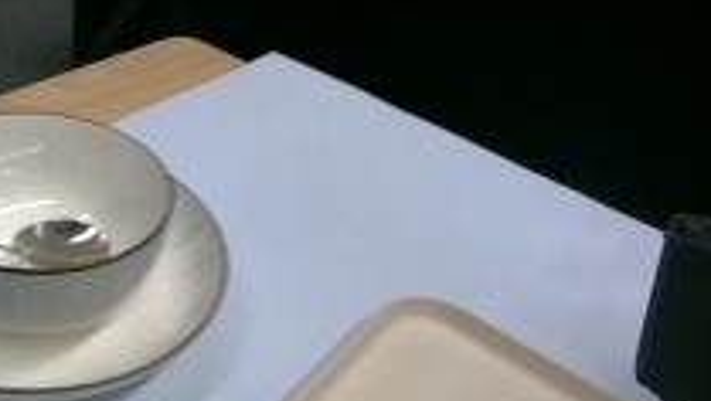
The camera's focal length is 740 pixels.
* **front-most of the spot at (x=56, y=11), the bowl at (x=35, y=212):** The bowl at (x=35, y=212)
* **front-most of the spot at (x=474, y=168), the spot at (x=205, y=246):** The spot at (x=205, y=246)
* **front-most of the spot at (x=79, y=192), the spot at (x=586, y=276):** The spot at (x=79, y=192)
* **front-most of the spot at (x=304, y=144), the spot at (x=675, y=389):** The spot at (x=675, y=389)
